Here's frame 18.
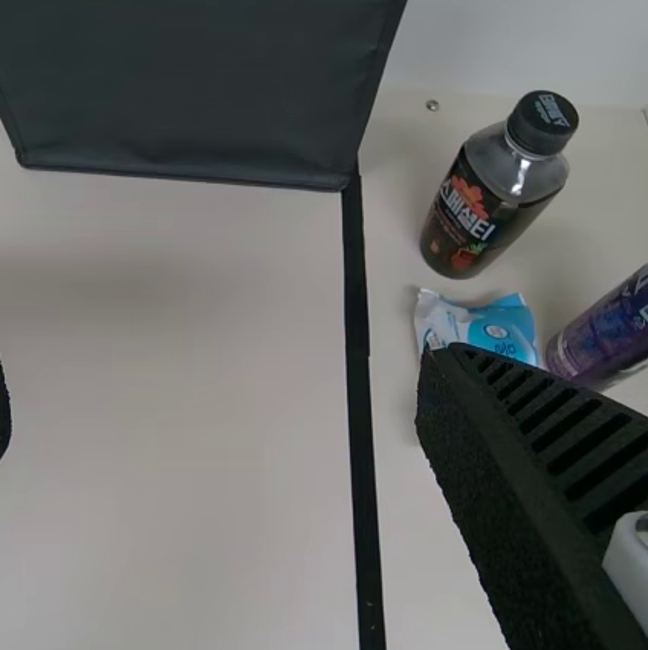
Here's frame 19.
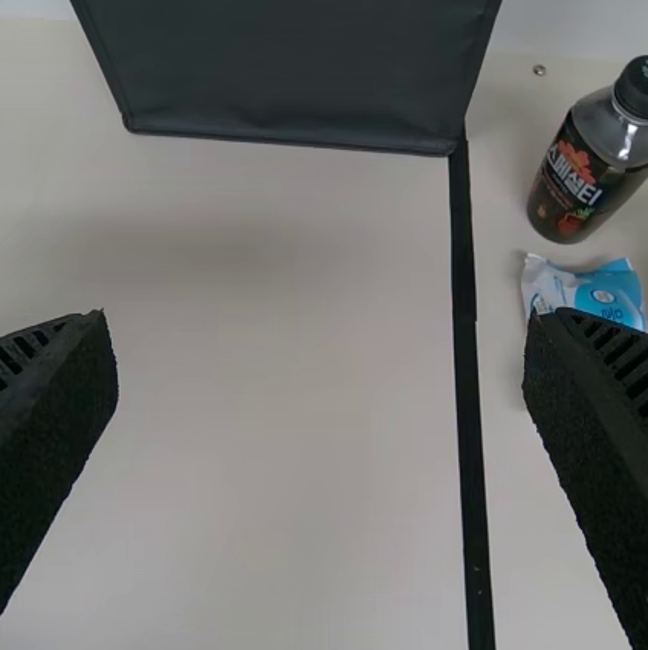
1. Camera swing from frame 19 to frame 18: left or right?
right
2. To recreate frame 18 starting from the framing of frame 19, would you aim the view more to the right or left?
right
